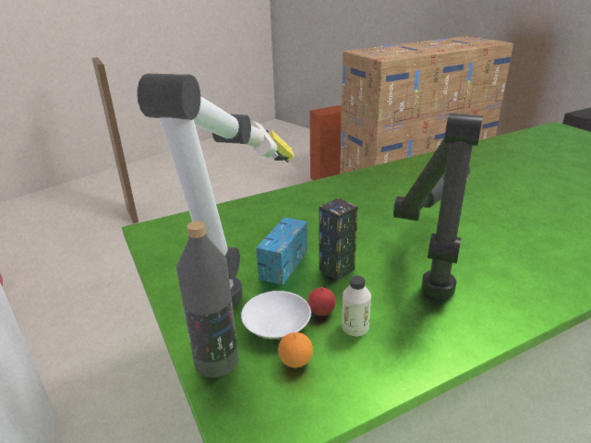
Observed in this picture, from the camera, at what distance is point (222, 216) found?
144.9 centimetres

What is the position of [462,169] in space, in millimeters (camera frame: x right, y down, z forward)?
(338, -106, 941)

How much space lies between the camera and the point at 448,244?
1017 mm

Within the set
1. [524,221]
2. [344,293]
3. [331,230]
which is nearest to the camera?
[344,293]

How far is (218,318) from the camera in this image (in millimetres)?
827

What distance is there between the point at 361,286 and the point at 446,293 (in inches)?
9.96

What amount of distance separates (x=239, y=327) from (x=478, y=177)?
107.7 centimetres

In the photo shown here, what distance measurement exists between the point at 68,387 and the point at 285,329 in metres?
1.096

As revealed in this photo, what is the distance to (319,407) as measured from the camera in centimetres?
82.4

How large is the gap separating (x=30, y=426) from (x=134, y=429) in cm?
36.2

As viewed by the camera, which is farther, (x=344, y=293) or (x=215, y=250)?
(x=344, y=293)

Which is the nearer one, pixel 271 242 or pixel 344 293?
pixel 344 293

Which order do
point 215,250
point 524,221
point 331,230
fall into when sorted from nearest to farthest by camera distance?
1. point 215,250
2. point 331,230
3. point 524,221

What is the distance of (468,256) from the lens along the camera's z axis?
1.225 metres

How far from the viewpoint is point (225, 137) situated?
1111 mm

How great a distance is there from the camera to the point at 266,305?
1051 mm

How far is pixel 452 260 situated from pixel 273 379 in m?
0.465

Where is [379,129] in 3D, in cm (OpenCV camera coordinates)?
(39.3, -42.8, 216.2)

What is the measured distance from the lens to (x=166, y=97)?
0.735 meters

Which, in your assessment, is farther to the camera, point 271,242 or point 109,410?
point 109,410

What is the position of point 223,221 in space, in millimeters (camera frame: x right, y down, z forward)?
(-221, 1, 1418)

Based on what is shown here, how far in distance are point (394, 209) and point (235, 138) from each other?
1.484ft

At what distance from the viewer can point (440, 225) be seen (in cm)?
101.2
